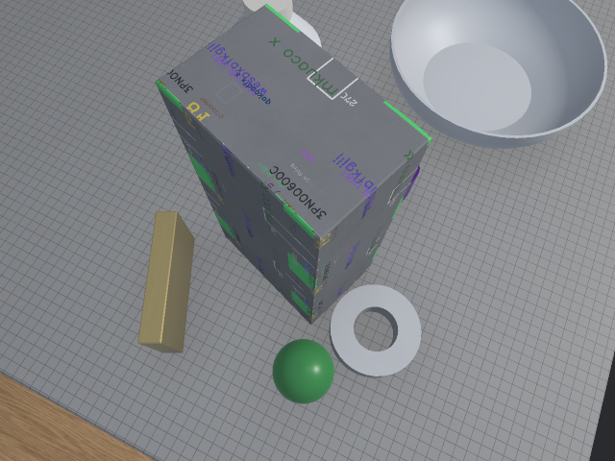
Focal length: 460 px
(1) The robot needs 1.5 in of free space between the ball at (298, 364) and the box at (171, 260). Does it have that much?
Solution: Yes
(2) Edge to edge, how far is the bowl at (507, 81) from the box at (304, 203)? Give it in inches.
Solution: About 4.3 in
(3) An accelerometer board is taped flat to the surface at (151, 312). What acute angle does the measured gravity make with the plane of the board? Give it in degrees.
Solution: About 90 degrees
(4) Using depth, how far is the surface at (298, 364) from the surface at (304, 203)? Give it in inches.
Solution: About 6.1 in
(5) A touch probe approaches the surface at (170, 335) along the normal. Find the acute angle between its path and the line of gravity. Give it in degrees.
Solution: About 90 degrees
